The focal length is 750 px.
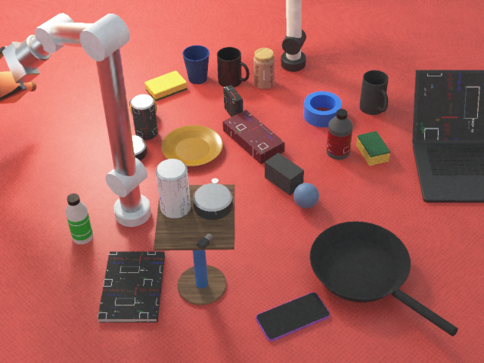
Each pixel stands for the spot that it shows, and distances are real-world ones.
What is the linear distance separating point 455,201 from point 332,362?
0.599 meters

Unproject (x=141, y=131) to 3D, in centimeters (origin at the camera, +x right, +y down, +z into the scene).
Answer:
(-28.9, -14.4, 215.4)

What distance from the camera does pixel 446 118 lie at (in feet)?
6.946

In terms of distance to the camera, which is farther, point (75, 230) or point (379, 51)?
point (379, 51)

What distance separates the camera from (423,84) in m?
2.098

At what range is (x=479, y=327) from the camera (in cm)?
171.1

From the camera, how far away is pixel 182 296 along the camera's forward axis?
1.777 m

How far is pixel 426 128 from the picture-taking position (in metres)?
2.125

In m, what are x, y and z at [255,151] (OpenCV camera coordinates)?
(0.039, -0.083, 2.091)

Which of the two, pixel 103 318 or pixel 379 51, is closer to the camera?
pixel 103 318

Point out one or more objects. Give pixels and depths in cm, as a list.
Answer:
- box (253, 136): 212.9 cm
- sponge (165, 85): 231.5 cm

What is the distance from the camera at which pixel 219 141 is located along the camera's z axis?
2147 mm

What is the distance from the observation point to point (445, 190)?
78.75 inches

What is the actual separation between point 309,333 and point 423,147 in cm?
70.5

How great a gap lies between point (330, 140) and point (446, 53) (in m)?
0.647

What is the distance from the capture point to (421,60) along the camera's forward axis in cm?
243.5

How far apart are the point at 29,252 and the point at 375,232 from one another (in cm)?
86.7

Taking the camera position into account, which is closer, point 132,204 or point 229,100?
point 132,204
